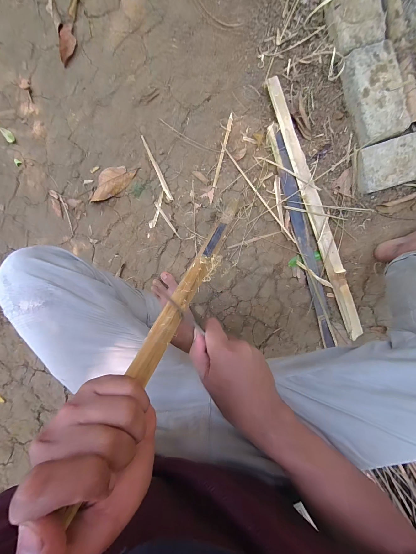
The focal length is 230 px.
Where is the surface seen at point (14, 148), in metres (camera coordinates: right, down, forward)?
(-0.590, -0.393, 0.718)

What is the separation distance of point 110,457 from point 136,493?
51 millimetres

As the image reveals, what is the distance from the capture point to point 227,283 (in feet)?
2.25

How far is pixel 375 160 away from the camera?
572 millimetres

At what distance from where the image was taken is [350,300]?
660mm

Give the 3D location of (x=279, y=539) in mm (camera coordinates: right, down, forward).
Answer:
(60, 221, 198)

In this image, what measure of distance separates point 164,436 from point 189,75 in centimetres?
85.8

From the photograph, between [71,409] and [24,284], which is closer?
[71,409]

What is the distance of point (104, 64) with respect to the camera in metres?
0.67

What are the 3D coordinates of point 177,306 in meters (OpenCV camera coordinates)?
(-0.035, 0.034, 0.269)

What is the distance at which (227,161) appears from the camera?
2.166 ft

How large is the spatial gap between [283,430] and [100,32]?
1.03m

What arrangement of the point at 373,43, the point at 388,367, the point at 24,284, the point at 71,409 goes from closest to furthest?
the point at 71,409 → the point at 388,367 → the point at 24,284 → the point at 373,43

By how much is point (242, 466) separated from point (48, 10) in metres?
1.19

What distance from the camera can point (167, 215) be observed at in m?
0.69

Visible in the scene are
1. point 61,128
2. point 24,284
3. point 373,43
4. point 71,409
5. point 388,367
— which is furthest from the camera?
point 61,128

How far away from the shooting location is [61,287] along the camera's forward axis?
14.41 inches

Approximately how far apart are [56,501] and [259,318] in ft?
2.07

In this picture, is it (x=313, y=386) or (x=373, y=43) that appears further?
(x=373, y=43)

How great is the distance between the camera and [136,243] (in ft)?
2.35

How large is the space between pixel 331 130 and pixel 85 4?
2.552 ft

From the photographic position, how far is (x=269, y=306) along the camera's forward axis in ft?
2.27
